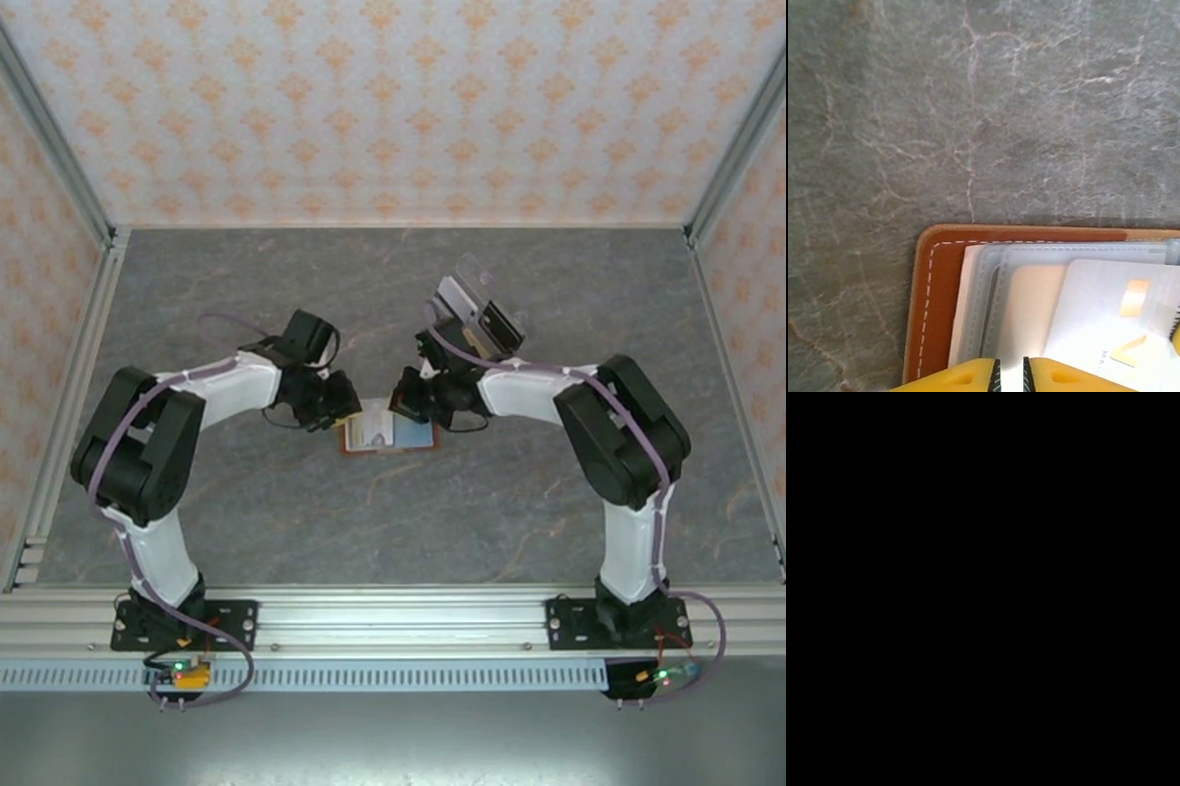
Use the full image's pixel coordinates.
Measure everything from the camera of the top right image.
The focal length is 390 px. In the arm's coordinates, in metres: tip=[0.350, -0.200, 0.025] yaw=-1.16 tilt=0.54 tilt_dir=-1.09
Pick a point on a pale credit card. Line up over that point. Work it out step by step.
Pale credit card: pixel (1126, 304)
Spot straight below the gripper: (996, 356)
Offset right in the picture: about 0.042 m
Offset up in the picture: about 0.003 m
Picture right, in the arm's axes = (cos(yaw), sin(yaw)) = (cos(-1.16), sin(-1.16)) = (0.399, -0.917)
Picture up, in the arm's axes = (-sin(yaw), cos(yaw)) = (0.917, 0.399)
Move = offset right * picture right + offset up * picture up = 0.042 * (0.399, -0.917) + 0.003 * (0.917, 0.399) = (0.020, -0.037) m
Goal = tip + move = (0.350, -0.200) + (0.020, -0.037) = (0.370, -0.237) m
Length of the move = sqrt(0.020^2 + (-0.037)^2) = 0.042 m
Lined up before moving (within 0.02 m)? 0.042 >= 0.02, so no
